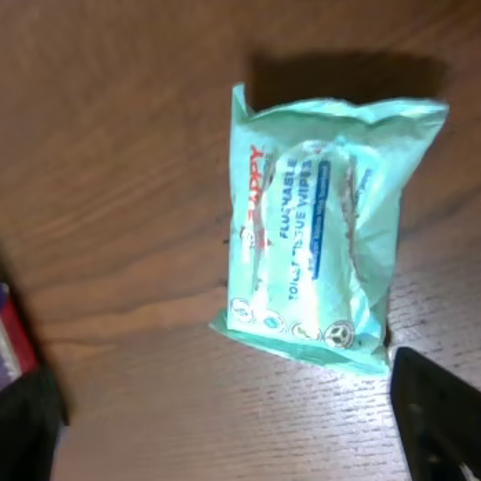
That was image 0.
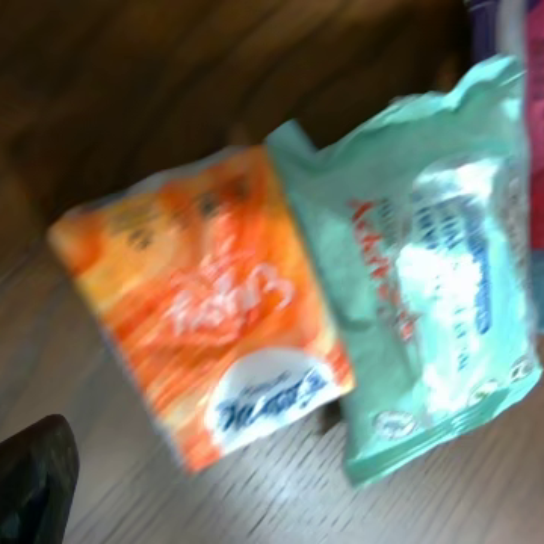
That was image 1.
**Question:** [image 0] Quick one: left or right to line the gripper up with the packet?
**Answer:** Right.

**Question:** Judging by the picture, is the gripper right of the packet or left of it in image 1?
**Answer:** Right.

